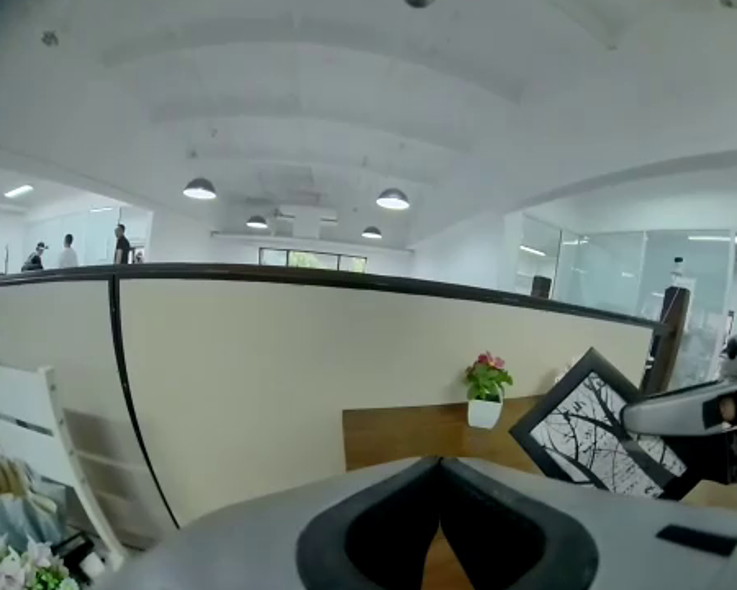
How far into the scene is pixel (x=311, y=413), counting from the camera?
49.3 centimetres
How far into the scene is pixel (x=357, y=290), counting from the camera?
49.5 centimetres
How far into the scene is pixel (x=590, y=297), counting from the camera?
294.9 centimetres
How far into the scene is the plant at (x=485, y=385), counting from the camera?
41.7 centimetres
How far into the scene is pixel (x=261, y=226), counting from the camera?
570.0 centimetres
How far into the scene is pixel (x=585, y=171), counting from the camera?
161.6 centimetres
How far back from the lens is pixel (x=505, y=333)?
53.7 centimetres
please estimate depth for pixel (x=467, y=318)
52.4 centimetres
